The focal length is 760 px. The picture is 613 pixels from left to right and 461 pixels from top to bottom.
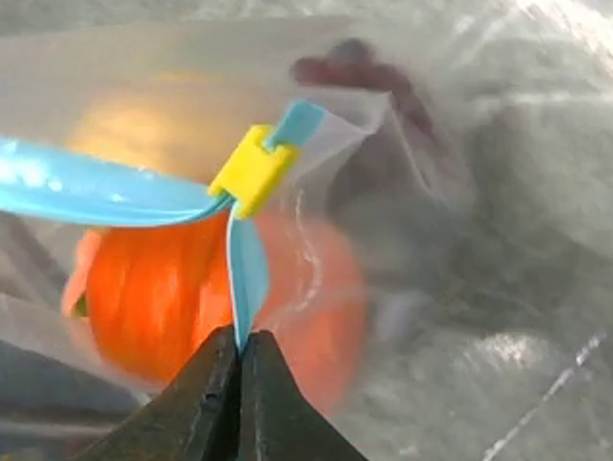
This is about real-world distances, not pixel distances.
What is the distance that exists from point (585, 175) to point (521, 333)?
81 millimetres

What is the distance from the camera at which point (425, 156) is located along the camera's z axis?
397 mm

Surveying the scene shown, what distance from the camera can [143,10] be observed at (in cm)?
49.6

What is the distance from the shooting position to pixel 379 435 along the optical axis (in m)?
0.414

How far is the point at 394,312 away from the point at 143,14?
0.258 metres

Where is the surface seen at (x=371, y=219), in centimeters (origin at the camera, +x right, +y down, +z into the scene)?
(3.4, -0.5, 39.9)

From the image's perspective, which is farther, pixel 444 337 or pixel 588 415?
pixel 444 337

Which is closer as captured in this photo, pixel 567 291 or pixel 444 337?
pixel 567 291

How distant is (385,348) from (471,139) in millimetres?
120

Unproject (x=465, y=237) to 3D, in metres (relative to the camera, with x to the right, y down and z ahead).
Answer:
(0.080, 0.004, 0.388)

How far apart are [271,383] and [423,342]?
0.300m

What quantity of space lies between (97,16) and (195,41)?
0.095 meters

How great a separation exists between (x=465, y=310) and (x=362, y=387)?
0.245 feet

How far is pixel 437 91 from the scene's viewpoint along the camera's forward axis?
394 millimetres

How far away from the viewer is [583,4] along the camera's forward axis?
1.174ft

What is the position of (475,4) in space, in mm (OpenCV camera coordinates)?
(84, -112, 384)

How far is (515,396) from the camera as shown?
376 mm

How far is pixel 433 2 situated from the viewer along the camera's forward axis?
39.5 centimetres

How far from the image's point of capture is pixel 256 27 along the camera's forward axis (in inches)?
17.48

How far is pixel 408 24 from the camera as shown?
1.319 feet
